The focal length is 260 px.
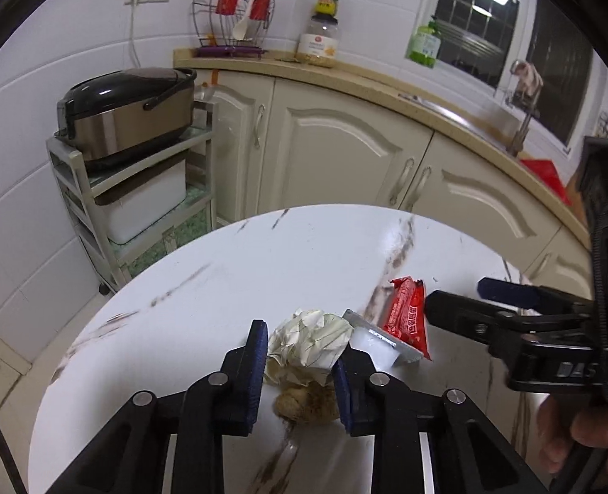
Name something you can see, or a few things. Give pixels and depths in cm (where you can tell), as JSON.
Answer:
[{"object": "round marble table", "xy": [195, 273], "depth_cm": 17.1}, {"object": "small clear plastic cup", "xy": [378, 344]}, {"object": "crumpled paper wad", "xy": [311, 344], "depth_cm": 10.2}]

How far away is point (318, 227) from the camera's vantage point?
0.23 meters

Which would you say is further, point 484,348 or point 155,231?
point 155,231

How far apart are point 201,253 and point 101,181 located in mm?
465

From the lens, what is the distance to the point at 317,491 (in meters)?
0.09

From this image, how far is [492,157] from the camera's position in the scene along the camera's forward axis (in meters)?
0.49

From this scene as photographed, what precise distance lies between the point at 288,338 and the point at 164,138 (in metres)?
0.65

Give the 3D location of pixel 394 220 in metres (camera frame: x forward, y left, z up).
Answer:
(0.273, -0.095, 0.029)

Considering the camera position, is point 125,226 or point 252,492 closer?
point 252,492

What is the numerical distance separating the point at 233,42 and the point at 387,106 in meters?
0.61

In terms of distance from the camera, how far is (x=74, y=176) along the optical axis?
1.236 feet

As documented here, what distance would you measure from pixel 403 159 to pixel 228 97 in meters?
0.53

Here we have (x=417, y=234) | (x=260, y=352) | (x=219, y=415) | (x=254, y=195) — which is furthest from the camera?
(x=254, y=195)

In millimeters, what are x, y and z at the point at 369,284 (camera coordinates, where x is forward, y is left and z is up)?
(195, -48, -27)

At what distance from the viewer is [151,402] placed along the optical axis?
6.2 centimetres

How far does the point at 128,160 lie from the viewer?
50.5 cm

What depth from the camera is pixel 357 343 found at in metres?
0.15

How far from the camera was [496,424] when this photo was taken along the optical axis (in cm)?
12.0
